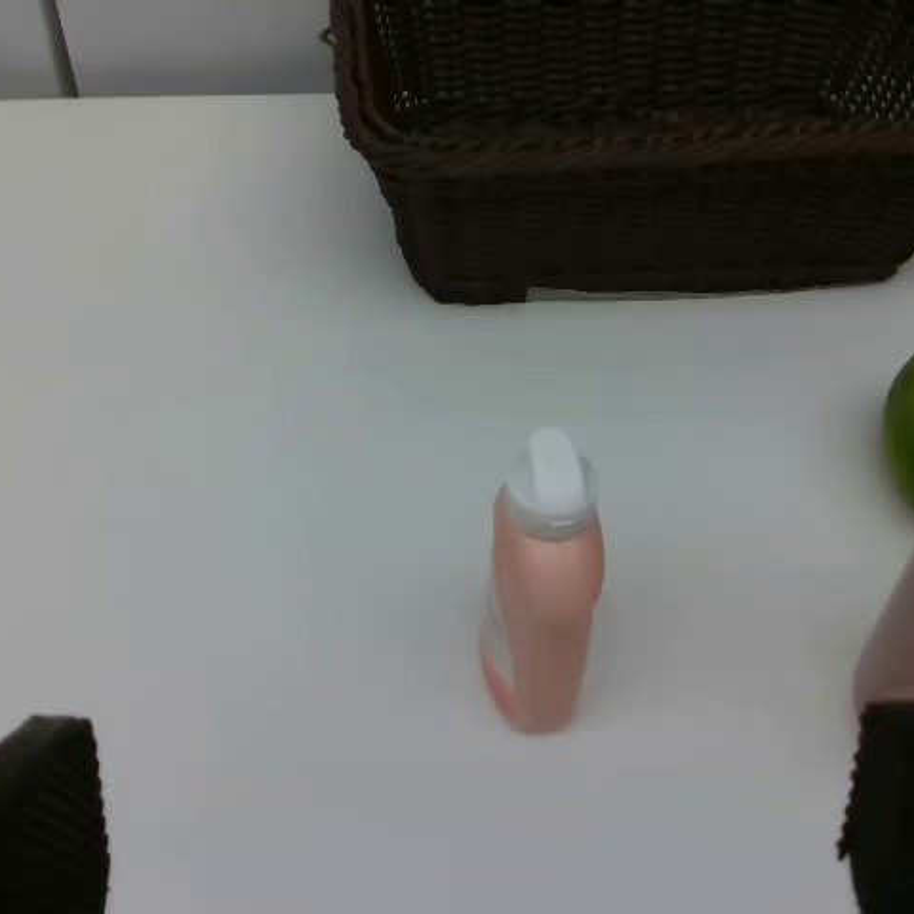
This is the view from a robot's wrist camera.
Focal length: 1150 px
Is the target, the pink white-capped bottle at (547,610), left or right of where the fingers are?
Right, judging by the image.
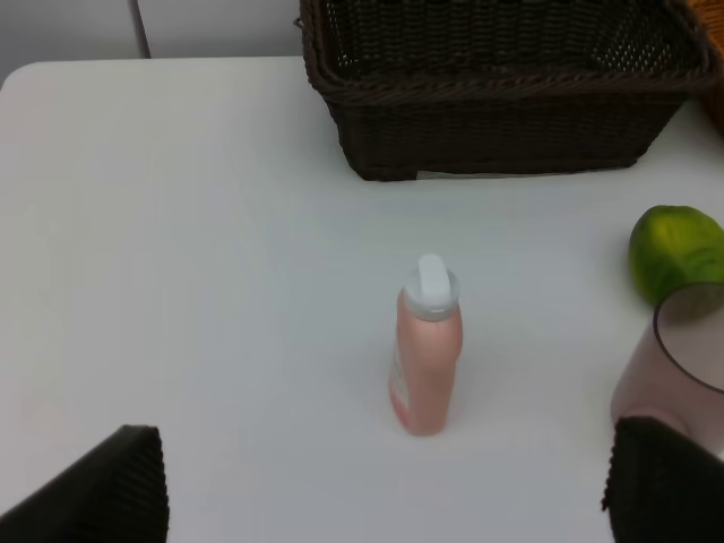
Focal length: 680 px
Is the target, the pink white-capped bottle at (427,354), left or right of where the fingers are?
Right, judging by the image.
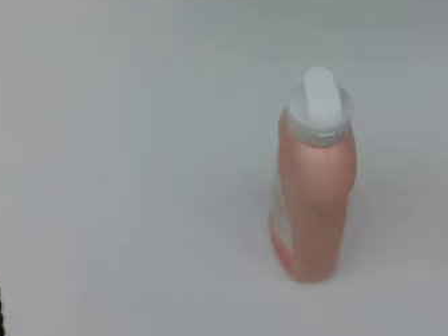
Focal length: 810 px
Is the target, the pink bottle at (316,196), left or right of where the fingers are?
Right, judging by the image.
